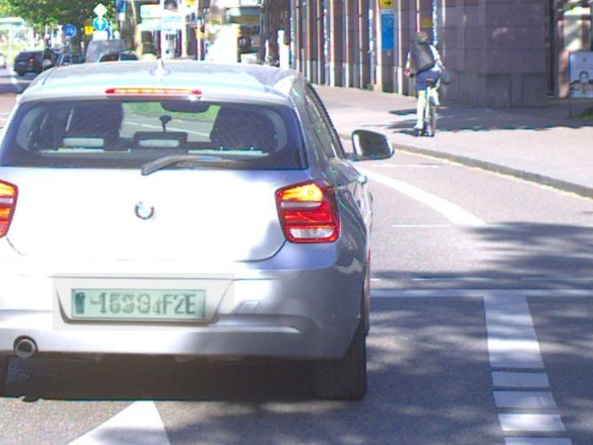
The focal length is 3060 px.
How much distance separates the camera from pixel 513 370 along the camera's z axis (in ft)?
47.0

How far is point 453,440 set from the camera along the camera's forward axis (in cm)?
1199

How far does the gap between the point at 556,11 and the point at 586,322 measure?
49358 millimetres

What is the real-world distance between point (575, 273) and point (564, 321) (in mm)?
3691

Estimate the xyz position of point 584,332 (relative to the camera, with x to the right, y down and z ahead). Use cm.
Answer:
(152, 57, 1628)

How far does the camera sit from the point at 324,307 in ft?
39.9

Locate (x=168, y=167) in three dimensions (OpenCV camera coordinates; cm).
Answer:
(-51, -22, 1225)

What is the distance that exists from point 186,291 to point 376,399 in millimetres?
1175

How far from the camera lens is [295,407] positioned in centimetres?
1288

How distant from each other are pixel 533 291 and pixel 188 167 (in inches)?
280

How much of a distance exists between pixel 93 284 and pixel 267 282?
2.29 ft

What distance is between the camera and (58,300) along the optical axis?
12.1 metres

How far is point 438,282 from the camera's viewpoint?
19683 mm

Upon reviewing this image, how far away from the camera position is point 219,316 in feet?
39.8

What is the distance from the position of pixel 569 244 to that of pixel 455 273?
2.95 m

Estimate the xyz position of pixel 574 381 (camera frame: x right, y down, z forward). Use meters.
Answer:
(1.25, 0.71, 13.84)

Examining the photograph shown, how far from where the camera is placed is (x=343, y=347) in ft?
40.2

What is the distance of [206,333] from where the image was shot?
39.7 feet
